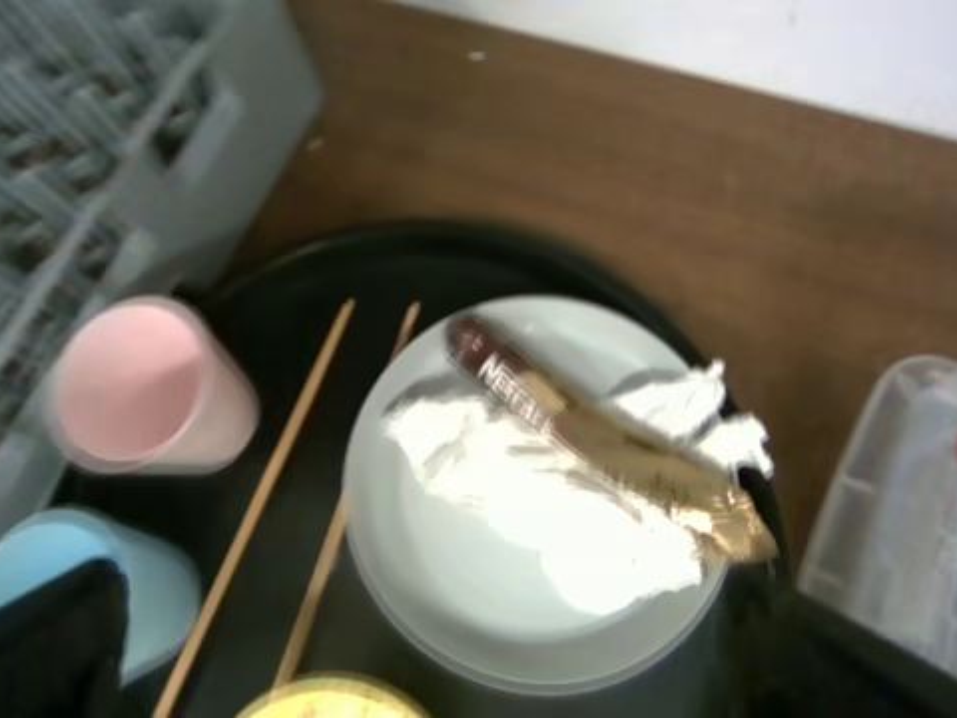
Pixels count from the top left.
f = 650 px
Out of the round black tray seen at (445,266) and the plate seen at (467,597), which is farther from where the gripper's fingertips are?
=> round black tray
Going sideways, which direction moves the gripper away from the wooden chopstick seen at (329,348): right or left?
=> right
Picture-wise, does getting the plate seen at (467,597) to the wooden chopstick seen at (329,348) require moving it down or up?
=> up
